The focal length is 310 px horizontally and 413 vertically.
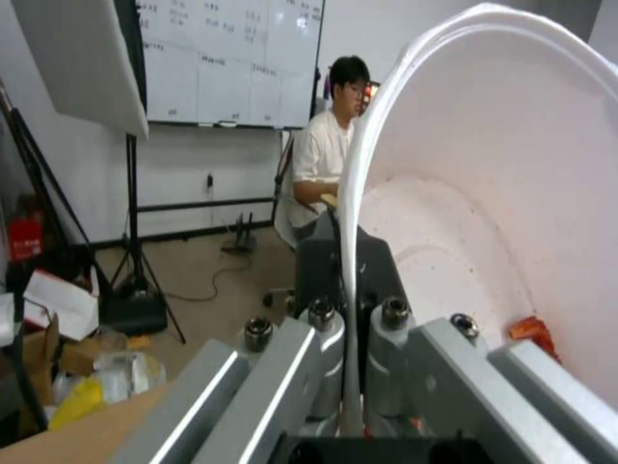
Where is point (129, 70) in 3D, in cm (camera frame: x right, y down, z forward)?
(-68.6, -46.9, 119.1)

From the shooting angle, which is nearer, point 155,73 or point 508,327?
point 508,327

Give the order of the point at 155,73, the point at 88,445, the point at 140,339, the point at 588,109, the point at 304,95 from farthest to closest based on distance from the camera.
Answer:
the point at 304,95, the point at 155,73, the point at 140,339, the point at 88,445, the point at 588,109

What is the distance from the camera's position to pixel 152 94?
2262 millimetres

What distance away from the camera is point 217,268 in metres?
2.634

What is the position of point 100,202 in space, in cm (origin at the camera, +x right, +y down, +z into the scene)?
(-162.4, -18.0, 241.7)

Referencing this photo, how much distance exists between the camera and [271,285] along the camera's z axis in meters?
2.592

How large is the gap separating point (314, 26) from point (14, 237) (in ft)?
8.398

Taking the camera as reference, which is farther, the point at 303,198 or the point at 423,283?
the point at 303,198

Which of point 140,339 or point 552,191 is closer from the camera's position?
point 552,191

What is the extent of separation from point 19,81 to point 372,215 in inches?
103.92

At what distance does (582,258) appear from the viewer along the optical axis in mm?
198

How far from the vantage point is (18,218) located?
199.7 cm

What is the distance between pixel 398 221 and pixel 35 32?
163.8cm

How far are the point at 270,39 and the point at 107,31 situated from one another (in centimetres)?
178.9

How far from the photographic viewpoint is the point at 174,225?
2763 millimetres

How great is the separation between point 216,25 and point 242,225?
4.395 ft

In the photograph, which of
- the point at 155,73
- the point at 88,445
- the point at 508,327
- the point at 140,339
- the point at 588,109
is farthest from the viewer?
the point at 155,73

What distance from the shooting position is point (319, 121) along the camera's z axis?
6.508ft

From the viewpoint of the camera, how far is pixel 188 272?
2496mm

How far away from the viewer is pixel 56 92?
138.2 centimetres

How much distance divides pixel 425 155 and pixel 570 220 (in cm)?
9.9

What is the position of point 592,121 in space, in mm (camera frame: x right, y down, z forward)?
(168, -50, 183)
